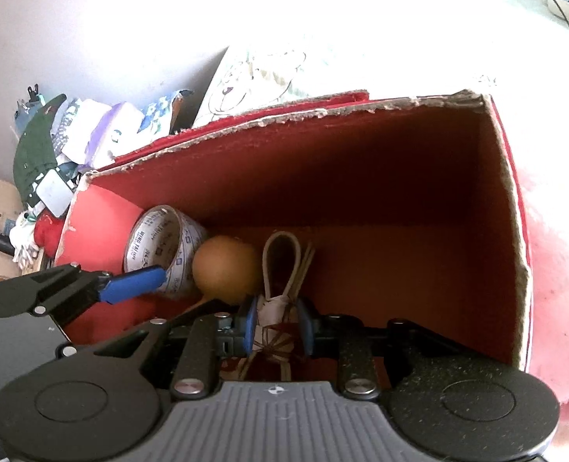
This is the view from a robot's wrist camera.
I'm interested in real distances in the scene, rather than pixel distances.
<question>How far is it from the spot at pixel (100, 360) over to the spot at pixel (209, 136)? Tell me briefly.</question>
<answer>Estimated: 10.8 cm.</answer>
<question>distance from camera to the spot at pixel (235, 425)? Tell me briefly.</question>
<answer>Somewhere near 4.5 cm.</answer>
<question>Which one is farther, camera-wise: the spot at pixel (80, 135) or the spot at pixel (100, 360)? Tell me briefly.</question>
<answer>The spot at pixel (80, 135).</answer>
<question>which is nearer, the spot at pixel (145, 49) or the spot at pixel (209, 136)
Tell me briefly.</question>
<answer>Looks like the spot at pixel (209, 136).</answer>
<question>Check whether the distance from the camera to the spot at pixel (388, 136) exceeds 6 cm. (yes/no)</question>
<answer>Yes</answer>
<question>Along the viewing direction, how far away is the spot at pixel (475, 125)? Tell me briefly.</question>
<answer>Somewhere near 8.8 cm.</answer>
